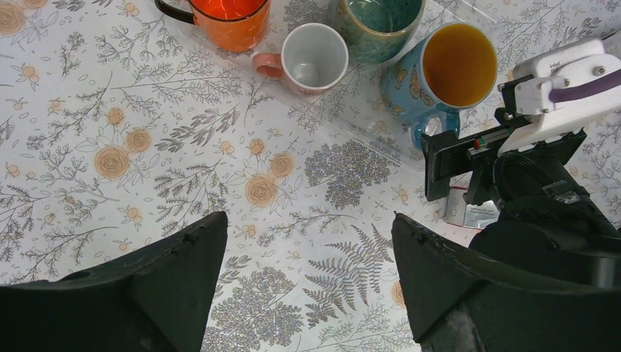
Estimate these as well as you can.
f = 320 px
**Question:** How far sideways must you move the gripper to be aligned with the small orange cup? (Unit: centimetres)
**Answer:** Left by 8.8 centimetres

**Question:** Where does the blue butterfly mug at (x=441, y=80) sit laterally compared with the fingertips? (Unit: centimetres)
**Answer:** Right by 16.2 centimetres

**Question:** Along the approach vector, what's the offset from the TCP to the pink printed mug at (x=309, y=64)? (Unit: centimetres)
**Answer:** 29.5 centimetres

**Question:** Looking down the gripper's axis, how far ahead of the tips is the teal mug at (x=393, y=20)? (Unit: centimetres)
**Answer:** 33.2 centimetres

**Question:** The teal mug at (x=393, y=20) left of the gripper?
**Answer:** No

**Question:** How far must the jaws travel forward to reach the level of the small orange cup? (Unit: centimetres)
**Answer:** 24.0 centimetres

